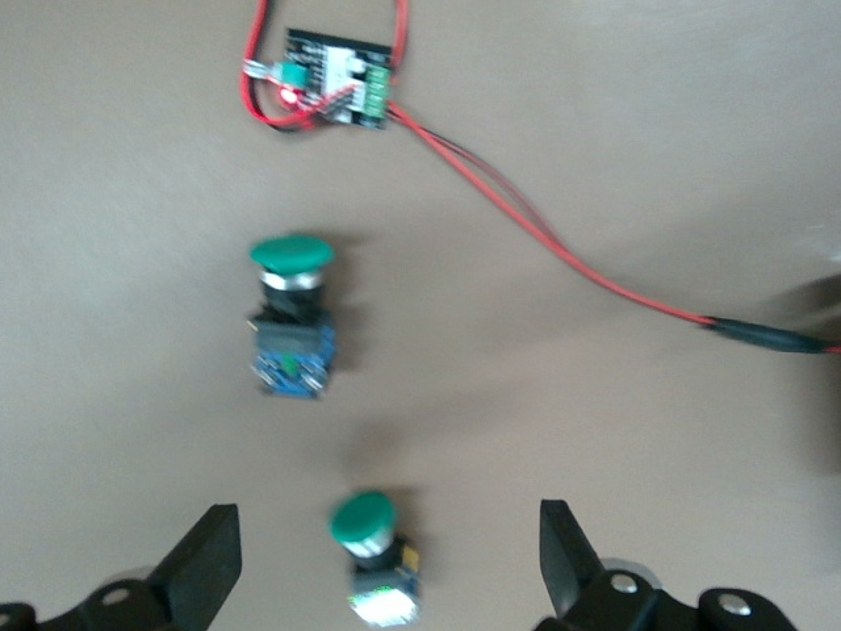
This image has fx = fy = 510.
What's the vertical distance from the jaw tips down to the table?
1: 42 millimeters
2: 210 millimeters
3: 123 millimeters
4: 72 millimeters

3

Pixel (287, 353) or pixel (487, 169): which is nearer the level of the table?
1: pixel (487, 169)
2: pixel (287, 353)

1

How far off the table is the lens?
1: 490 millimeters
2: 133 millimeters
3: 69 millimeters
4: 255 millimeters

4

